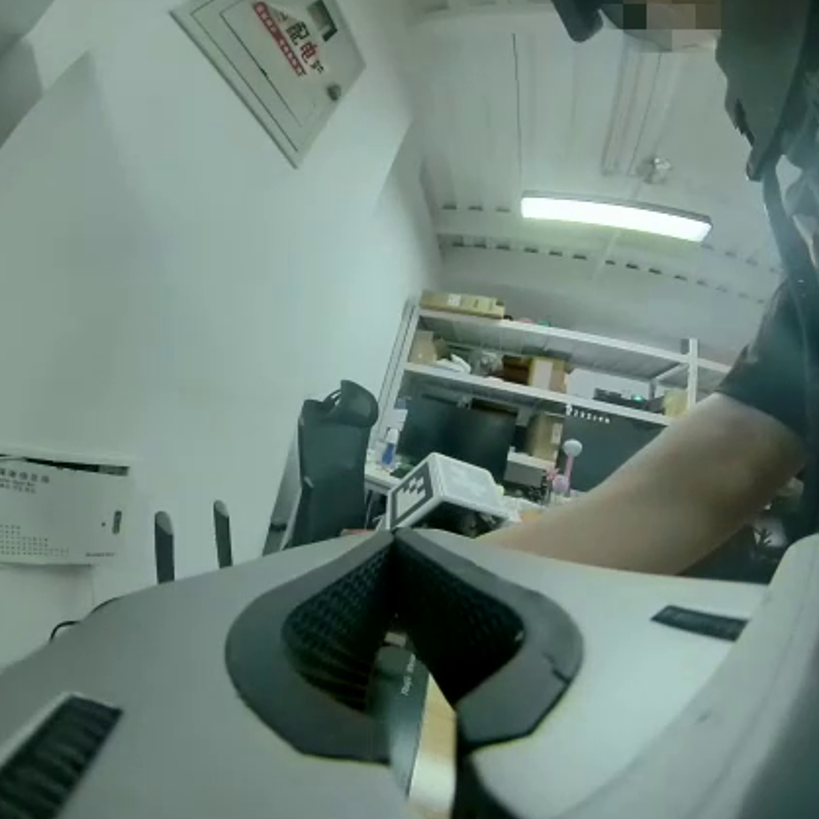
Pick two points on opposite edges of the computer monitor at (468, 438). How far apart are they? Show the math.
Real size ≈ 59.3 cm
Opposite edges: (404, 425), (508, 447)
Size in pixels = sqrt((508 - 404)^2 + (447 - 425)^2) = 106 px
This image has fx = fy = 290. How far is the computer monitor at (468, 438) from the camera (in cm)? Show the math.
Distance = focal length * real size / size in pixels = 290 * 59.3 / 106 = 162.2 cm
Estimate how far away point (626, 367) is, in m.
1.953
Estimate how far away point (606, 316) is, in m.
2.350
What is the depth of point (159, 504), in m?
0.508
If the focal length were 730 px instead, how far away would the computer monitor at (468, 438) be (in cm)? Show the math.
Distance = focal length * real size / size in pixels = 730 * 59.3 / 106 = 408.4 cm
